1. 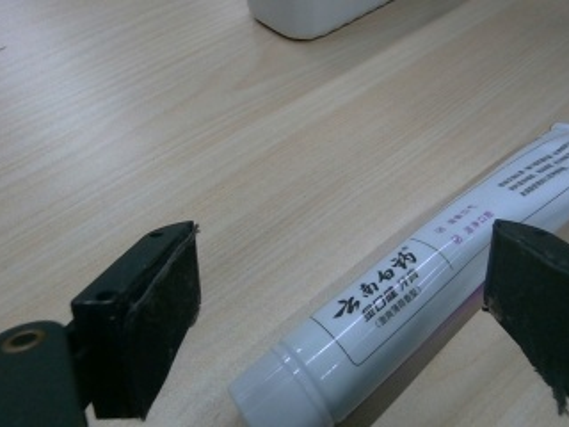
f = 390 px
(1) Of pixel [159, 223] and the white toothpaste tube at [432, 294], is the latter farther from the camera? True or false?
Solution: false
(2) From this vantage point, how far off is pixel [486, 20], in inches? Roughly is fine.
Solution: 10 inches
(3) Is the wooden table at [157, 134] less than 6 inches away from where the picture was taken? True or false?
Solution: false
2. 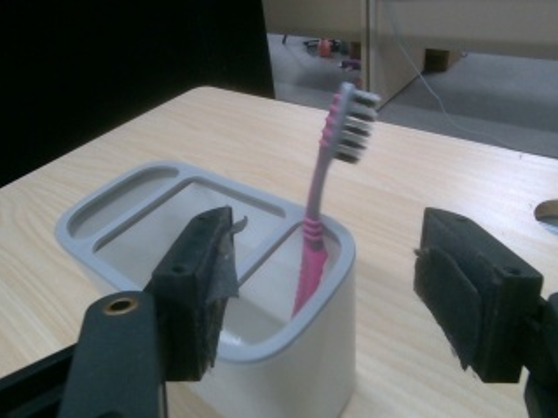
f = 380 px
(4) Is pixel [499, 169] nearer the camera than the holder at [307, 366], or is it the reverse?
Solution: the holder at [307, 366]
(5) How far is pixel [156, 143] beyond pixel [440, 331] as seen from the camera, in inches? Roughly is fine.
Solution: 10 inches
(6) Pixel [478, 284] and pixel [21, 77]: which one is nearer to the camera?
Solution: pixel [478, 284]
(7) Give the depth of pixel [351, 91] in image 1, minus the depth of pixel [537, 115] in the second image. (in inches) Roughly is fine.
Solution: -52 inches
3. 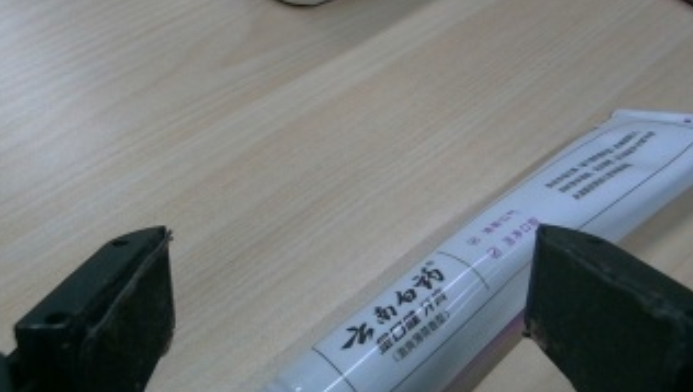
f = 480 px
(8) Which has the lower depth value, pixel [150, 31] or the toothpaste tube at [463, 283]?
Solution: the toothpaste tube at [463, 283]
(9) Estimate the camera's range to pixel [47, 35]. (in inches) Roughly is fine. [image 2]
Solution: 29 inches
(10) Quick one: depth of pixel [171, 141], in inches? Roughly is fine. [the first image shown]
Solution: 8 inches
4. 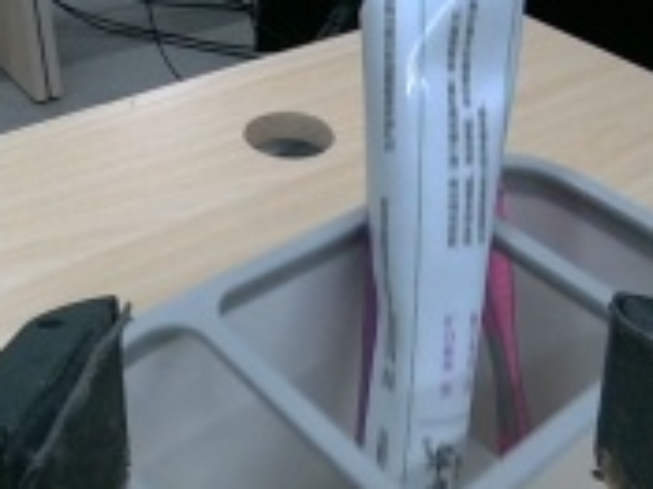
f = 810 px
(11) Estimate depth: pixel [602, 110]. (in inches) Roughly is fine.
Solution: 20 inches
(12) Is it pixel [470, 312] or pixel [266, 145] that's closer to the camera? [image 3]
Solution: pixel [470, 312]
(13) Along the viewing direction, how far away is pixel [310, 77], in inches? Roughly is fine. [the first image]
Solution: 9 inches
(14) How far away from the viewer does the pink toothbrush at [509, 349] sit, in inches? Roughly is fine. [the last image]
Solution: 8 inches
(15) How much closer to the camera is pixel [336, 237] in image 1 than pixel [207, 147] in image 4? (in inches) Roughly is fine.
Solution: 11 inches
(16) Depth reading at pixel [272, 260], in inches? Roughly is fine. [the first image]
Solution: 6 inches
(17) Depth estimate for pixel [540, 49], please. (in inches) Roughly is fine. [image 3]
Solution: 9 inches
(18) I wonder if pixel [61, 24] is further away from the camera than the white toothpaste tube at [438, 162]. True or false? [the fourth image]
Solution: true
